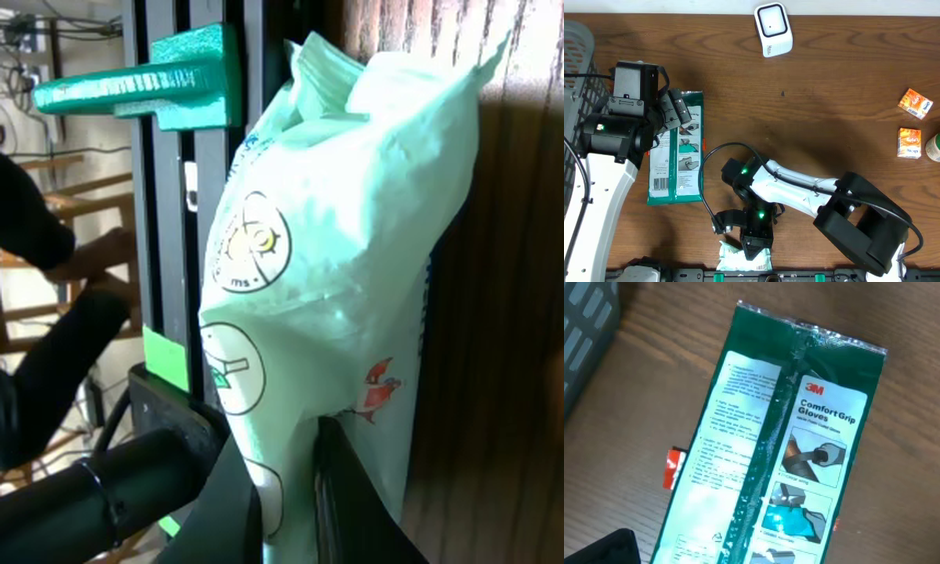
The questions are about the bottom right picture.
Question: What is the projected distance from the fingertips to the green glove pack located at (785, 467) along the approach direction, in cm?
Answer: 17.9 centimeters

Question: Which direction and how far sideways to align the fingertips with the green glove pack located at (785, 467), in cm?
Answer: 1.0 centimeters left

